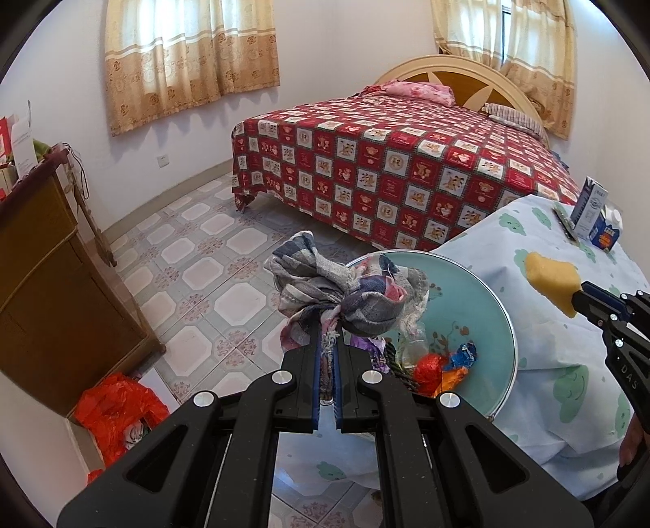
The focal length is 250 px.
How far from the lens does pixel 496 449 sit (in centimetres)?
3.9

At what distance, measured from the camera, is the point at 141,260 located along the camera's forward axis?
120.3 centimetres

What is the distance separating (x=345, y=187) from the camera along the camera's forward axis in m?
0.939

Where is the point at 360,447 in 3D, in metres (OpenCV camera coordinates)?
(0.055, 0.282, 0.315)

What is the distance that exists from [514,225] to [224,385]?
3.008ft

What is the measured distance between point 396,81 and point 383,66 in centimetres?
30.9

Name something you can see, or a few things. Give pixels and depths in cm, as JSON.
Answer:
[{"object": "crumpled plaid rag", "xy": [325, 284], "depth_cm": 11.8}, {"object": "teal bin", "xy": [479, 293], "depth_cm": 26.2}]

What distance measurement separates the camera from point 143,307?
96.1 centimetres

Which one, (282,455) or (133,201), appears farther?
(133,201)

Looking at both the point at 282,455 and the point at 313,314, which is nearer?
the point at 313,314

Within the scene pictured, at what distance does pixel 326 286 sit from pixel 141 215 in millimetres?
2027

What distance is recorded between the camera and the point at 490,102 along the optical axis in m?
1.631

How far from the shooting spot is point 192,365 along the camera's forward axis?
30.98 inches

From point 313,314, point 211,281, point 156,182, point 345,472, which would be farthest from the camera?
point 156,182

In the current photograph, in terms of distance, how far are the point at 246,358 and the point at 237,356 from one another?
0.038 m

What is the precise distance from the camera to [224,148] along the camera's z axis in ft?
6.233

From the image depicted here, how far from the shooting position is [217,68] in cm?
135.0

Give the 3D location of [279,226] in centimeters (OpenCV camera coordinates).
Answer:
(-25.8, -22.8, 137.7)
